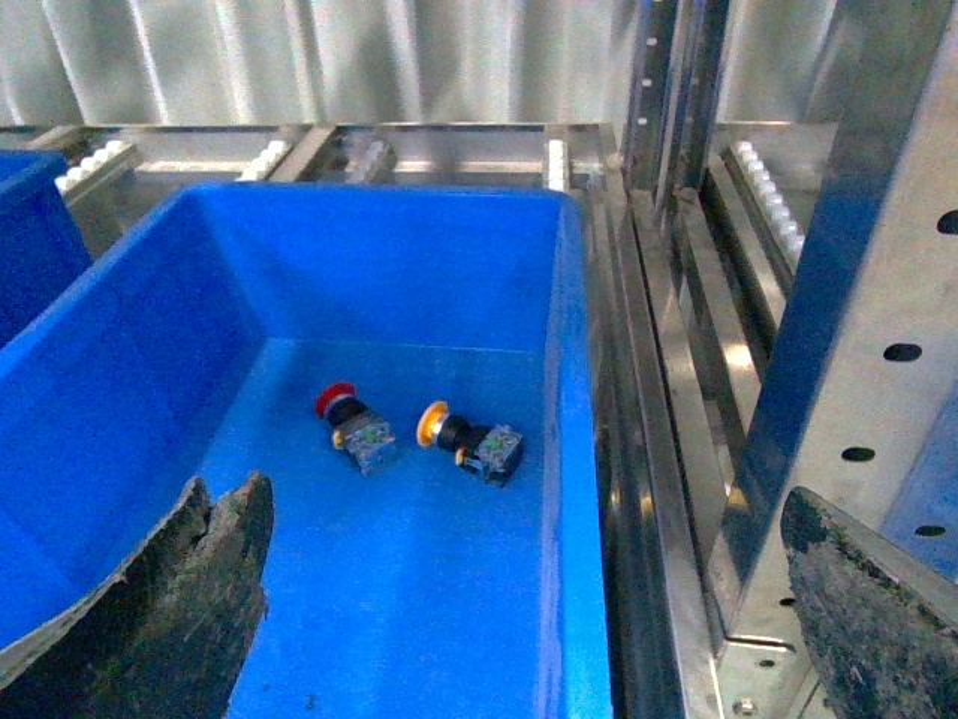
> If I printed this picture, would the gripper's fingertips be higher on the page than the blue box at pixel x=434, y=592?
Yes.
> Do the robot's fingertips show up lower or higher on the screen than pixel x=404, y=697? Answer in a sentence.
In the picture, the robot's fingertips appear higher than pixel x=404, y=697.
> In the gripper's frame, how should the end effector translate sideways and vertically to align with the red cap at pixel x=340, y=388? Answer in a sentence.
To line the gripper up with the red cap at pixel x=340, y=388 in its own frame, it should move 5 in left and 8 in down.
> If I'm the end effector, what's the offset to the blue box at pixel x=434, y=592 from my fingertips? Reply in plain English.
2 in left, 10 in down and 8 in forward from the fingertips.
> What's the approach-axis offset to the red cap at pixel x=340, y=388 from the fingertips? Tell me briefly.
Approx. 14 in.
